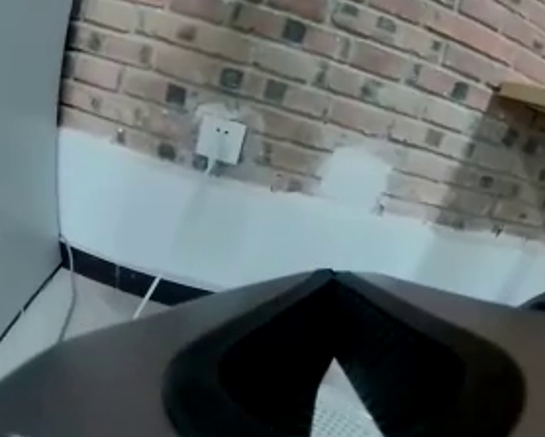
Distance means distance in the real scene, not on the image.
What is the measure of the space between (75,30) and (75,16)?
0.092 feet

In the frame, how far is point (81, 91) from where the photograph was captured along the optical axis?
549 millimetres

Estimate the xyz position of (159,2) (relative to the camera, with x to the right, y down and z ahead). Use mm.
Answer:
(-229, -381, 448)

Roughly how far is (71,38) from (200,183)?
40.9 centimetres

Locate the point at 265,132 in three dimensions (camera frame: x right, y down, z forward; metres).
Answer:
(-0.017, -0.168, 0.569)

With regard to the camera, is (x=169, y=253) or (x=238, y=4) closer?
(x=238, y=4)

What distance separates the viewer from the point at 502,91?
0.459m

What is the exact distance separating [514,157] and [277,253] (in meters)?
0.618

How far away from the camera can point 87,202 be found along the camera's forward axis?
64.5 cm

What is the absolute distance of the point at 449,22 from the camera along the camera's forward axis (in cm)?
41.8

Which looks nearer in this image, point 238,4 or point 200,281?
point 238,4

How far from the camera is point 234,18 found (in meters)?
0.456

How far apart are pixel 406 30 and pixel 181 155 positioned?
52.3cm

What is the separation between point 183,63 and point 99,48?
187 mm

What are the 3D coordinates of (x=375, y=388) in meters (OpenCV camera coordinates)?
(0.031, 0.058, 0.093)

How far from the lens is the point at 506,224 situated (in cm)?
66.6

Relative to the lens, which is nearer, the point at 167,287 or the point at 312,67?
the point at 312,67

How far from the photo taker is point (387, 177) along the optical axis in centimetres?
60.7

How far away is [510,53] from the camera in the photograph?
1.424 ft

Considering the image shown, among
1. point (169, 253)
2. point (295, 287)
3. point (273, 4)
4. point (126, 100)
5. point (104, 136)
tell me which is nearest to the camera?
point (295, 287)

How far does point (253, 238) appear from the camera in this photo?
667 mm

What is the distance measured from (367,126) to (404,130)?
8.3 cm

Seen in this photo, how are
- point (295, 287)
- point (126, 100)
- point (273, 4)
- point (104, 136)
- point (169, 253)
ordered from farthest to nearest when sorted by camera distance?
point (169, 253), point (104, 136), point (126, 100), point (273, 4), point (295, 287)
